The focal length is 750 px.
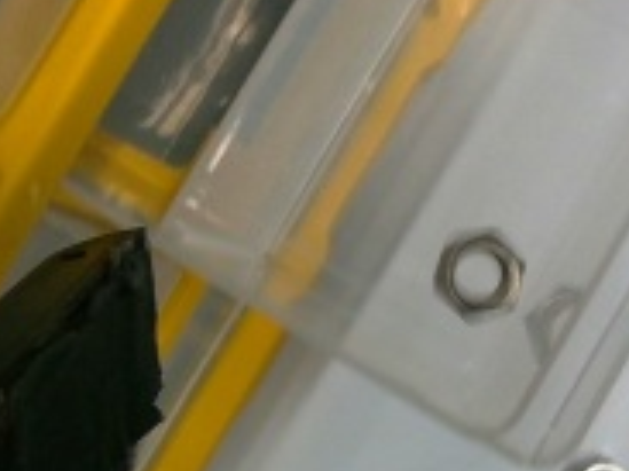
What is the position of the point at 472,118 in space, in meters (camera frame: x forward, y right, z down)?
(0.321, 0.069, -0.051)

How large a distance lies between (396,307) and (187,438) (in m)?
0.10

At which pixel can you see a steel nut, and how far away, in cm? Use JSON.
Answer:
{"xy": [479, 269], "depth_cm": 31.3}

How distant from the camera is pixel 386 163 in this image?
325 mm

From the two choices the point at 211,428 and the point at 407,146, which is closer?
the point at 211,428

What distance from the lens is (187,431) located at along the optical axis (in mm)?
303

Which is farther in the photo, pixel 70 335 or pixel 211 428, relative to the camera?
pixel 211 428

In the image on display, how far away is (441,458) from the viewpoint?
307mm

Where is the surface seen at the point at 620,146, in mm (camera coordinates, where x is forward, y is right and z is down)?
(308, 130, -38)

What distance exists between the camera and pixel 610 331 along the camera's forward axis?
117 mm

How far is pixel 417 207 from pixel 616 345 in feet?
0.67

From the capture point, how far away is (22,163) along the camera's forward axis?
0.391ft

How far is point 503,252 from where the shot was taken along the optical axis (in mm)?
312

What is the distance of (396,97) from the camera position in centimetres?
30.6

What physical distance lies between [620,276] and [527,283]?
199mm

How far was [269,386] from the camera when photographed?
323 millimetres

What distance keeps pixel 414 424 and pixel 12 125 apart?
23.2 centimetres

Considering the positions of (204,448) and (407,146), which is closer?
(204,448)
